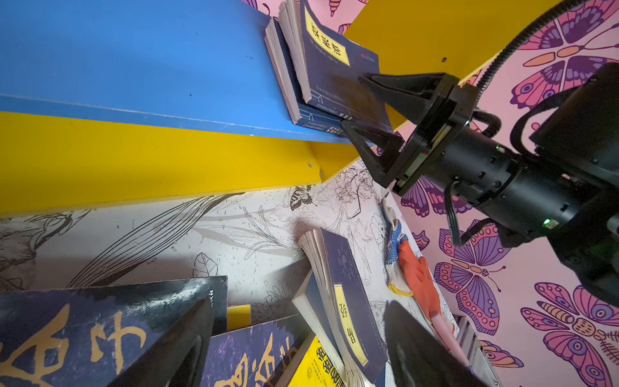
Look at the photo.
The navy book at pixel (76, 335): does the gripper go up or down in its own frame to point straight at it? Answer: down
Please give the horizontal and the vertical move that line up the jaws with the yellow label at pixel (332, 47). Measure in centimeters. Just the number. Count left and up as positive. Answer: (-5.0, +11.6)
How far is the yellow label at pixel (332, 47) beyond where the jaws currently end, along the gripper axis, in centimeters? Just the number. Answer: 26.9
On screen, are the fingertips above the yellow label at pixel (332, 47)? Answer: no
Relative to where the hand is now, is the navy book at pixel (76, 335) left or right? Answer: left
